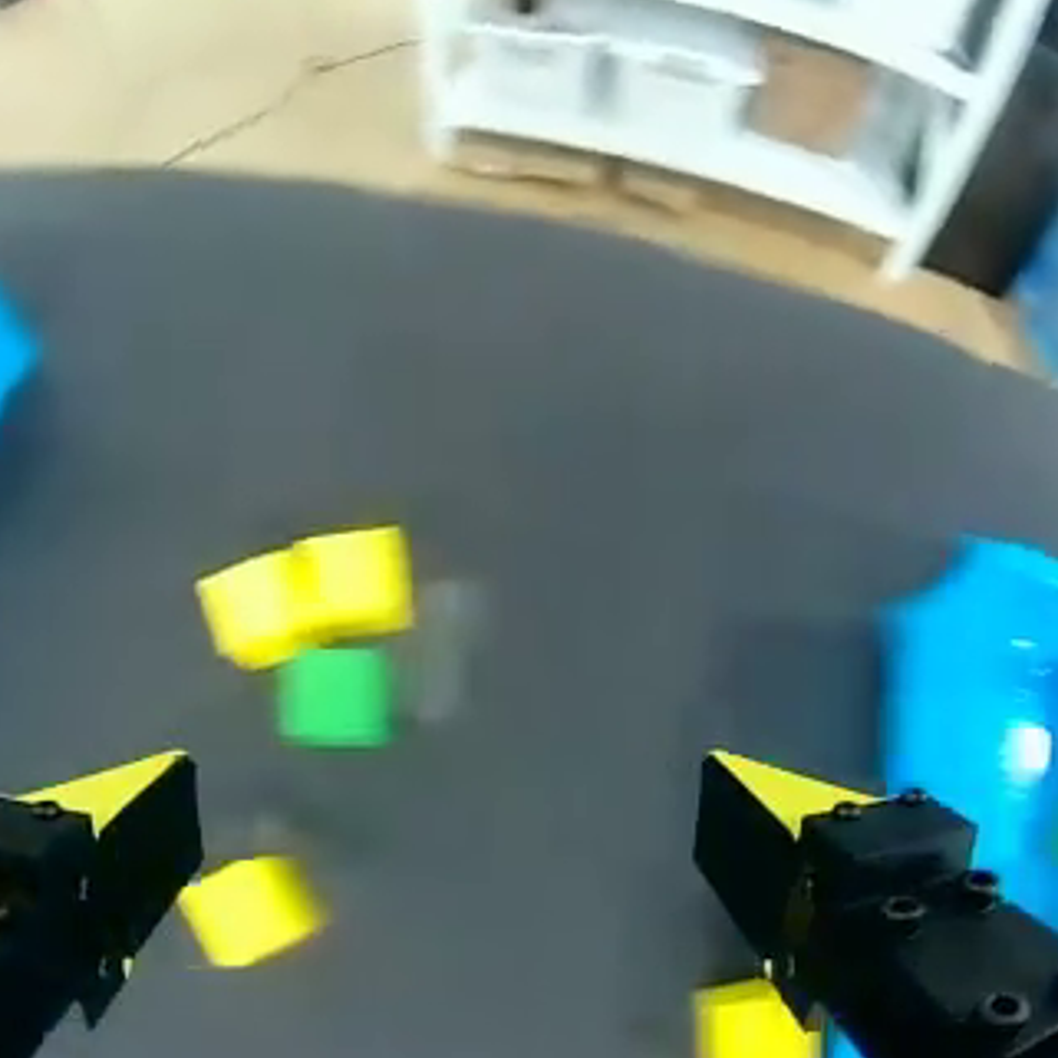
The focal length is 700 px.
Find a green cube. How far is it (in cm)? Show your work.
Position in the image: (337, 697)
Opposite edges: (334, 647), (334, 749)
Size in pixels = 749 - 647 = 102 px
Actual size ≈ 3.4 cm
Distance = focal length * actual size / size in pixels = 700 * 3.4 / 102 = 23.3 cm
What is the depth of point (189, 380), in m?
0.312
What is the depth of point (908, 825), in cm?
6.9
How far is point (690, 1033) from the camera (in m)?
0.191
